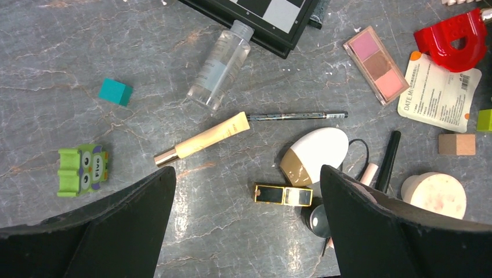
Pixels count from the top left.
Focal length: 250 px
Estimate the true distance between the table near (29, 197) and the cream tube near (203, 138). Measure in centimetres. 22.3 centimetres.
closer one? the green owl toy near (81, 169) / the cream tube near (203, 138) The green owl toy.
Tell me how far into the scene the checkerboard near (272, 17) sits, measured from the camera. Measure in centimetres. 30.1 centimetres.
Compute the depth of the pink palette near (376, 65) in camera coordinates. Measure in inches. 13.8 inches.
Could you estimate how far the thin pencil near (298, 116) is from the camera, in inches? 13.2 inches.
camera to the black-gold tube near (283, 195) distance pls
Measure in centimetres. 31.9 centimetres.
